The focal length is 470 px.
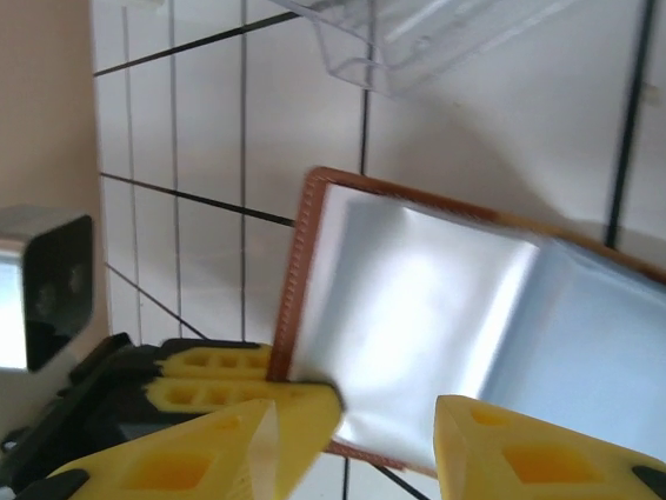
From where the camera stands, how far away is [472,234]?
133 millimetres

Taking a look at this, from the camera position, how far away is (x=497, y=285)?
13.5 centimetres

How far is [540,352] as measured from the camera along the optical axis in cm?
13.6

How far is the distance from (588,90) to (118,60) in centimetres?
41.4

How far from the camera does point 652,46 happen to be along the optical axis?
112 mm

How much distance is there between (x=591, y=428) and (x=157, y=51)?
360 millimetres

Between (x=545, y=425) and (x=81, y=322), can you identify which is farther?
(x=81, y=322)

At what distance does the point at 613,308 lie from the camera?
0.407 ft

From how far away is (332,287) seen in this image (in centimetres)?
15.0

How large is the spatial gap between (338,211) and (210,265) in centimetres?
19.6

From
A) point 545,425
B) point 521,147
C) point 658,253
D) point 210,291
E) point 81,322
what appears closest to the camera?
point 545,425

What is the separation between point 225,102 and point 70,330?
16.8 cm

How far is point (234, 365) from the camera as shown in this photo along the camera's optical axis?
0.180 meters

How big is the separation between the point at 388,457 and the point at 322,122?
14.2cm

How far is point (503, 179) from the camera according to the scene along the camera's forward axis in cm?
14.6

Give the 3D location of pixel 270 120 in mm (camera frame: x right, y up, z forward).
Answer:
(-33, 68, 244)

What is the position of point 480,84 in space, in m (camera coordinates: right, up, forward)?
(0.048, 0.054, 0.149)

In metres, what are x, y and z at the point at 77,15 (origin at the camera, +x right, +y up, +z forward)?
(-0.276, 0.253, 0.504)

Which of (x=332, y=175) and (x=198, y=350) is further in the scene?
(x=198, y=350)

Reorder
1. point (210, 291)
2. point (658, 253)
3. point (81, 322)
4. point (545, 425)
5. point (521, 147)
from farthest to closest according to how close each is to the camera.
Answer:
point (210, 291) → point (81, 322) → point (521, 147) → point (658, 253) → point (545, 425)

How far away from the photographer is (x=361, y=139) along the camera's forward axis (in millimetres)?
194

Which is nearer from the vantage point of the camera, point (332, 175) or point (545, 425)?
point (545, 425)

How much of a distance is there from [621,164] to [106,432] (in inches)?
6.60
